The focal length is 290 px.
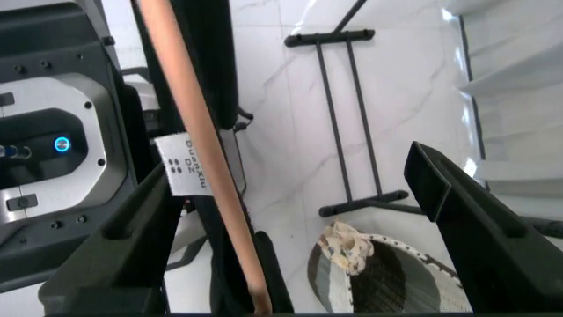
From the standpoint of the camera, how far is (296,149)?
45.03 inches

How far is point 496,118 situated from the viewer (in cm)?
126.3

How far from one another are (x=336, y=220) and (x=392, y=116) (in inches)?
20.49

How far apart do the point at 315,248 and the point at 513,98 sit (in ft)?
3.447

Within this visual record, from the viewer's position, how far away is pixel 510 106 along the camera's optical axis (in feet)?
3.943

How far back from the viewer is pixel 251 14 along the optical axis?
3.723 feet

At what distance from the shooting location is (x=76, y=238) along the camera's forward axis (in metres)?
0.306

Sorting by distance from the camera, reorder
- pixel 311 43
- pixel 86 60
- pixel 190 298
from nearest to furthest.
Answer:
pixel 86 60
pixel 190 298
pixel 311 43

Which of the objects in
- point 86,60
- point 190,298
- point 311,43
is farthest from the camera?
point 311,43

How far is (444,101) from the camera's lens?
51.91 inches

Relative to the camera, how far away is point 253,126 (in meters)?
1.108

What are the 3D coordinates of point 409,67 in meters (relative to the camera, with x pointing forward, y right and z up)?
(1.288, 0.596, 0.418)

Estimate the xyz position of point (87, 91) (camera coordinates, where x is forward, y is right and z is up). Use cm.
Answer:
(29.6, -20.0, 7.1)

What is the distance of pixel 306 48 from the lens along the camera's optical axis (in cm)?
117.9

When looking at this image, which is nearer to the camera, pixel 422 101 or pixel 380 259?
pixel 380 259

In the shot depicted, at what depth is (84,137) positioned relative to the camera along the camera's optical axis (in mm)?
301

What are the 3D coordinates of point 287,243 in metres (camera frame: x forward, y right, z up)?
(1.114, 0.033, -0.330)

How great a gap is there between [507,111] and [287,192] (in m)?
1.024

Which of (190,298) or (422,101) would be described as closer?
(190,298)

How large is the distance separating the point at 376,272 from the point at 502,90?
0.945 meters

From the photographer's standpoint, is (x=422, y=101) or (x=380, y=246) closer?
(x=380, y=246)

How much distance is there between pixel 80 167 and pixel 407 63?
1.346 meters

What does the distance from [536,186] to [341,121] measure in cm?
78.8
